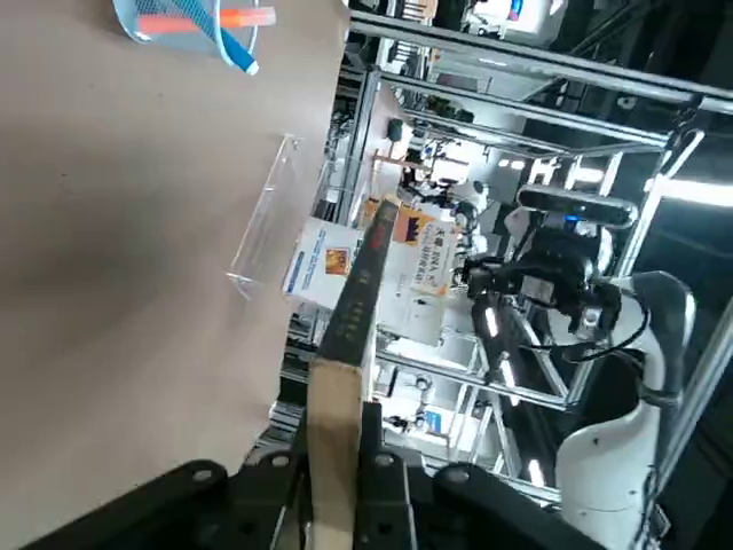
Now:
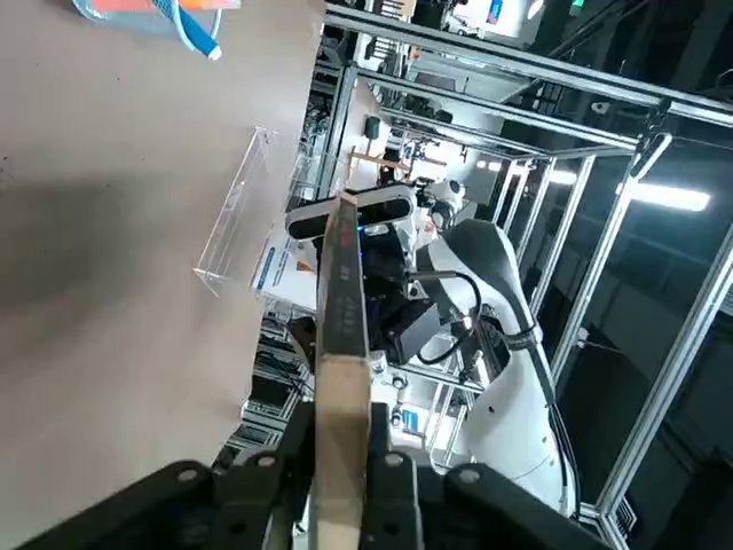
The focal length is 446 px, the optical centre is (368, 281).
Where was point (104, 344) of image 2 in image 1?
[147, 345]
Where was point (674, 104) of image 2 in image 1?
[705, 100]
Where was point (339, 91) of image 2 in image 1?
[362, 94]
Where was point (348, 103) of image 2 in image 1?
[371, 107]
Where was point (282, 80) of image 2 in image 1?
[309, 88]
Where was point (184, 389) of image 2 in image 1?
[218, 389]
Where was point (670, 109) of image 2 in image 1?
[701, 105]
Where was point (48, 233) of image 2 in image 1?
[99, 241]
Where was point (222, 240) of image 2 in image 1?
[253, 244]
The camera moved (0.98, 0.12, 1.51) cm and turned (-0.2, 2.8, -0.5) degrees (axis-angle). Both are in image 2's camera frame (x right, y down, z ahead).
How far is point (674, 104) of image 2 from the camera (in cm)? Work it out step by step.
In image 1: (705, 100)
Lens distortion: small
With the camera's turn undone = (705, 100) rotated by (0.2, -2.8, 0.5) degrees = (674, 107)
Disparity in y = 107 - 104 = 3 px, too small to triangulate
Depth by eye ≈ 100.2 cm
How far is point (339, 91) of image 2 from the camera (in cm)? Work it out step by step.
In image 1: (362, 94)
Lens distortion: small
With the camera's turn undone = (362, 94) rotated by (0.2, -2.8, 0.5) degrees = (342, 92)
Disparity in x = 342 - 339 = 3 px, too small to triangulate
Depth by eye ≈ 170.6 cm
